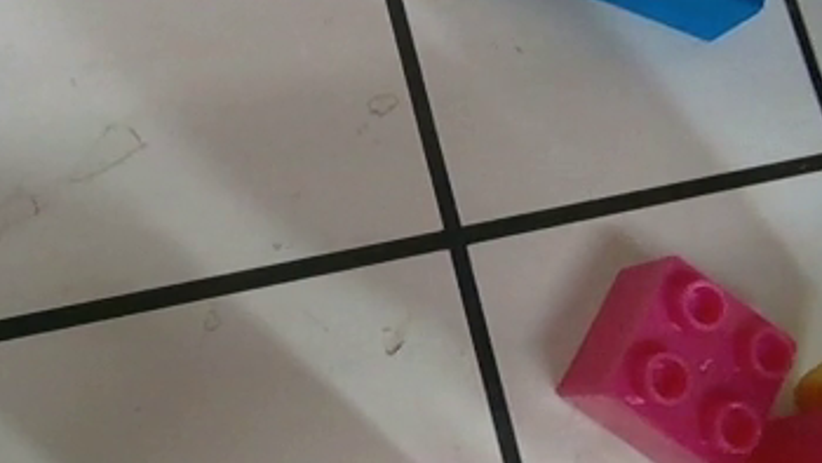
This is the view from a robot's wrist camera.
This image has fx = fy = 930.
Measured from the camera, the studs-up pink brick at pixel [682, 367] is 169 millimeters away.
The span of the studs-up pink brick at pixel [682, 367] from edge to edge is 35 millimeters.
